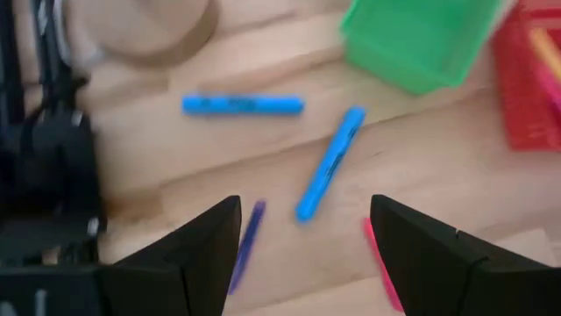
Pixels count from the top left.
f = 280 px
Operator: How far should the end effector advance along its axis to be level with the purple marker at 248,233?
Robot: Approximately 135 mm.
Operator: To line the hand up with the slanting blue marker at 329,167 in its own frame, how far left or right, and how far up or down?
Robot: You'd move 33 mm to the right and 42 mm down.
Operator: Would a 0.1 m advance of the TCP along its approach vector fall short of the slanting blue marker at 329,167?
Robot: Yes.
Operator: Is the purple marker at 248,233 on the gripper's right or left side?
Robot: That's left.
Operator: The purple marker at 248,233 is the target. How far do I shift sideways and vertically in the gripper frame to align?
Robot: Aligning the claw with the purple marker at 248,233 in the tool frame takes 43 mm to the left and 103 mm down.
